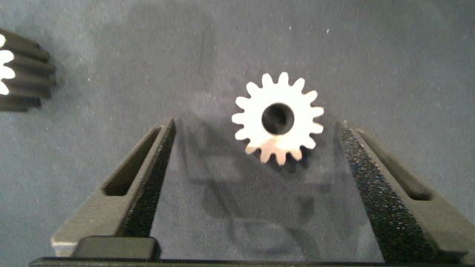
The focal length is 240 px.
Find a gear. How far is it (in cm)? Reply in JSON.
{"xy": [276, 119], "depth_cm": 13.1}
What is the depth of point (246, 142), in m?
0.135
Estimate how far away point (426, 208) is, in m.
0.072
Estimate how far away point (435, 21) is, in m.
0.131
